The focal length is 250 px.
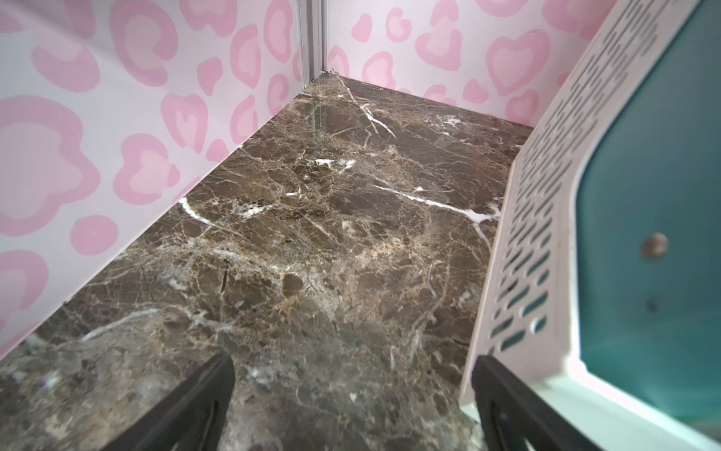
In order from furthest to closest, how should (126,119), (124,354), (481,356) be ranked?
(126,119) > (124,354) > (481,356)

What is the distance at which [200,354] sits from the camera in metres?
0.16

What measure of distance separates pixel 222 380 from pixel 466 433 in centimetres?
13.6

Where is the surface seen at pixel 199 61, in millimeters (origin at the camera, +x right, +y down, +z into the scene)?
(-163, -161, 266)

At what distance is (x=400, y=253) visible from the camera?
8.36 inches

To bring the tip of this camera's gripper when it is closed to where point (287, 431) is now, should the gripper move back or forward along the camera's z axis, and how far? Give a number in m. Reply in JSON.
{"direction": "forward", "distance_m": 0.043}

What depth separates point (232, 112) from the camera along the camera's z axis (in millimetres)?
325

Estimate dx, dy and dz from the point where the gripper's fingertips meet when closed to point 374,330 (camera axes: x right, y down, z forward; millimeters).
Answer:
(14, 18, 78)

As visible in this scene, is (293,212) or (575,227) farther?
(293,212)

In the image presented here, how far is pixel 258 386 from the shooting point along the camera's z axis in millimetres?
149

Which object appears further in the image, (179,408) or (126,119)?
(126,119)

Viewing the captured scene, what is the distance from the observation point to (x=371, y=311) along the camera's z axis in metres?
0.18

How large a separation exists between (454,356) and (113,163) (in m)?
0.31

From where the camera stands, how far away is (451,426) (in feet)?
0.47

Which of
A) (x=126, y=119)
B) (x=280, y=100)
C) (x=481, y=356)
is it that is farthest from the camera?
(x=280, y=100)

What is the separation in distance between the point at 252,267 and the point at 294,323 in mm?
55

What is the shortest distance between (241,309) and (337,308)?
0.07 metres

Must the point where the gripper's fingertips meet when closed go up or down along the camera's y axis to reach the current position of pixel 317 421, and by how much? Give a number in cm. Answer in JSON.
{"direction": "down", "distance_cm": 5.3}

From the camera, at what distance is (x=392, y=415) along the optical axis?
5.71 inches

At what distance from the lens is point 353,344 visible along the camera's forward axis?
0.548 feet

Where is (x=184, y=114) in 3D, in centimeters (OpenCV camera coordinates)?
(-17.9, -10.9, 26.7)

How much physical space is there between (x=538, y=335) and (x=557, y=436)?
0.06 meters

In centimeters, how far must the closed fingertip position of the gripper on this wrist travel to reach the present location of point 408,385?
8.0

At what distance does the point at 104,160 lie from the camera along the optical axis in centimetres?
21.4

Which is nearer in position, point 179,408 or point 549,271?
point 179,408

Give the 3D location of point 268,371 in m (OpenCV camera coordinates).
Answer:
(-0.052, 0.085, 0.154)

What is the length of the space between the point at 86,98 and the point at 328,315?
0.24 m
